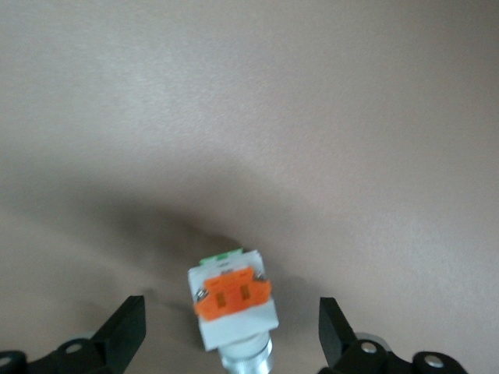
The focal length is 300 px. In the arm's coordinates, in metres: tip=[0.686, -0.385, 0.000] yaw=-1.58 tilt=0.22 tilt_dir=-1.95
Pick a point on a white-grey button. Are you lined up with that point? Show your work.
White-grey button: at (234, 308)
Spot straight below the gripper: (232, 304)
Offset right in the picture: about -0.002 m
Offset up in the picture: about 0.009 m
Picture right, in the arm's axes = (cos(yaw), sin(yaw)) = (cos(-1.58), sin(-1.58)) = (-0.009, -1.000)
Picture up, in the arm's axes = (-sin(yaw), cos(yaw)) = (1.000, -0.009)
Move = offset right * picture right + offset up * picture up = -0.002 * (-0.009, -1.000) + 0.009 * (1.000, -0.009) = (0.009, 0.002) m
Target = tip + move = (0.686, -0.385) + (0.009, 0.002) = (0.695, -0.383) m
Distance to move = sqrt(0.009^2 + 0.002^2) = 0.009 m
Lined up (within 0.02 m)? 0.009 < 0.02, so yes
